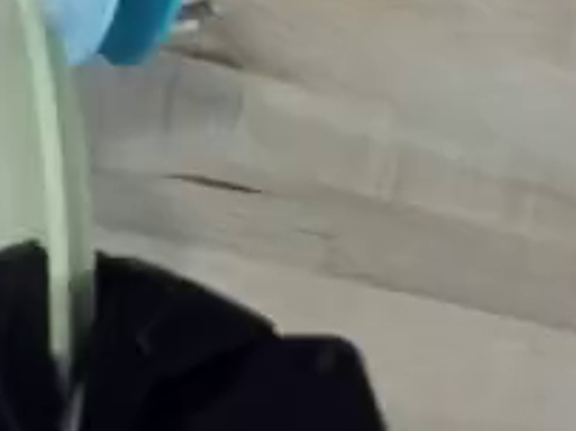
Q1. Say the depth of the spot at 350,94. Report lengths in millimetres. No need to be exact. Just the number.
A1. 550

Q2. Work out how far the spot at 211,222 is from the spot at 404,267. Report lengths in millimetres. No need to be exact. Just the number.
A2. 112

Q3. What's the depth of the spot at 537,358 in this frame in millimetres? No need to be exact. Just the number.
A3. 615

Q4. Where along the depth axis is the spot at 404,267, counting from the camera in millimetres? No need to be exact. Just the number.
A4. 574

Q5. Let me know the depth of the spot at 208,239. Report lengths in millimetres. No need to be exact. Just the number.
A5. 524

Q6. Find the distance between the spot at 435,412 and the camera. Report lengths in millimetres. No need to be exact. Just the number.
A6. 590

